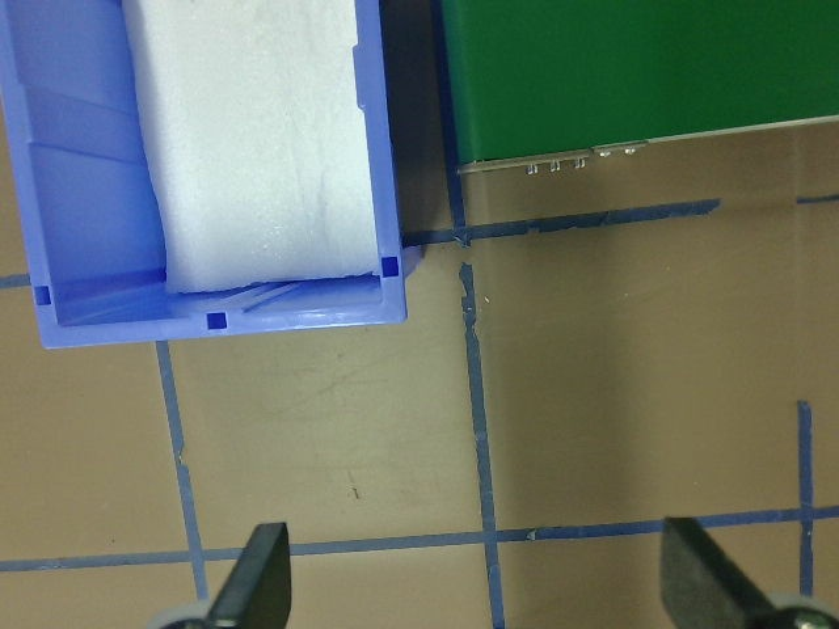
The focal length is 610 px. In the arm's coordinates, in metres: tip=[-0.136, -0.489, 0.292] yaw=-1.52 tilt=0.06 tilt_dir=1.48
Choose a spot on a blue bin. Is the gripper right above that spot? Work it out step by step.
Blue bin: pixel (85, 197)
Spot straight below the gripper: (465, 350)
Offset right in the picture ≈ -0.223 m
Offset up in the picture ≈ 0.110 m
Picture right, in the arm's axes = (cos(yaw), sin(yaw)) = (cos(-1.52), sin(-1.52)) = (0.051, -0.999)
Picture up, in the arm's axes = (-sin(yaw), cos(yaw)) = (0.999, 0.051)
Move = offset right × picture right + offset up × picture up = -0.223 × (0.051, -0.999) + 0.110 × (0.999, 0.051) = (0.099, 0.228) m
New position = tip + move = (-0.136, -0.489) + (0.099, 0.228) = (-0.037, -0.261) m
Length of the move = √(0.099² + 0.228²) = 0.249 m
Lined up (within 0.02 m)? 0.249 ≥ 0.02, so no
